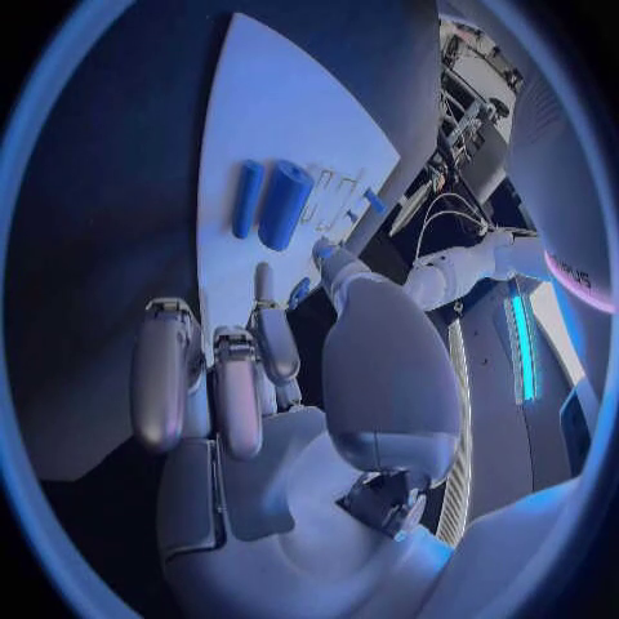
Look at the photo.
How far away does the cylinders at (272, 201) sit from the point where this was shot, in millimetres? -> Roughly 129 mm
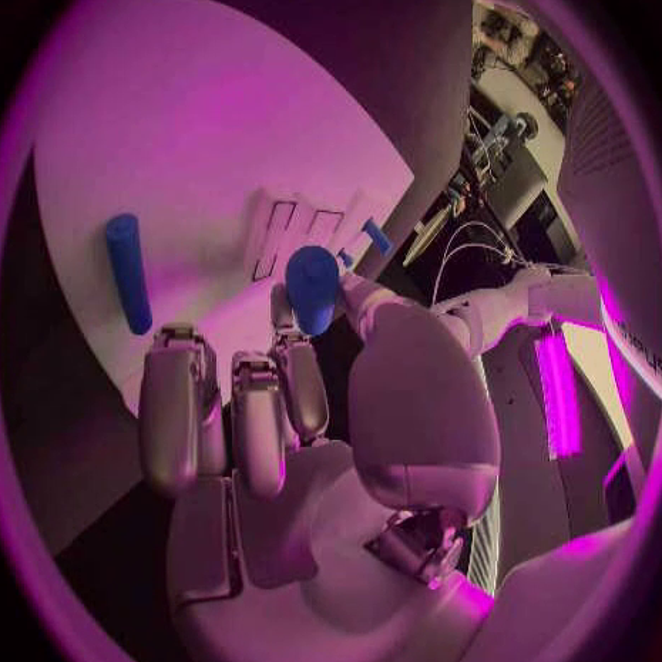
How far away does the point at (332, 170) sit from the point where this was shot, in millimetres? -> Roughly 132 mm
